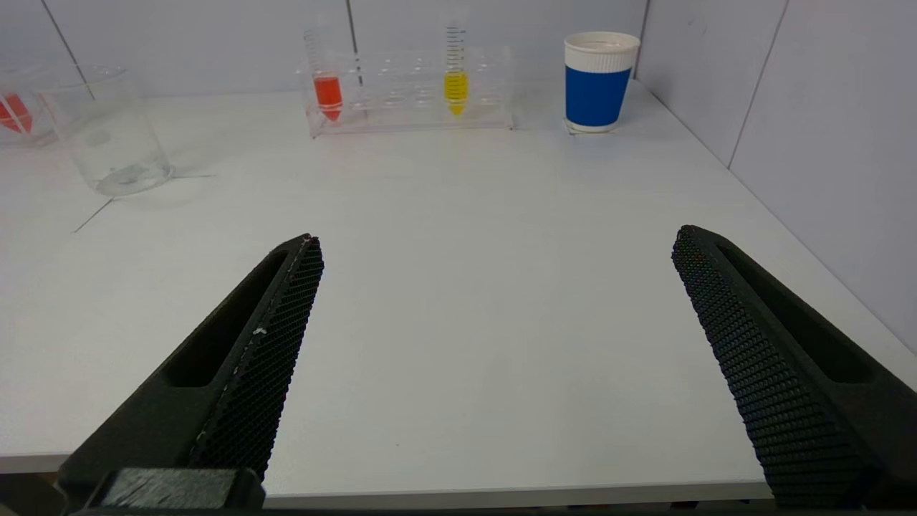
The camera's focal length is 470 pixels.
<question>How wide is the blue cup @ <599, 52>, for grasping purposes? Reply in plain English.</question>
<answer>Side to side, the width of the blue cup @ <599, 52> is about 2.5 inches.</answer>
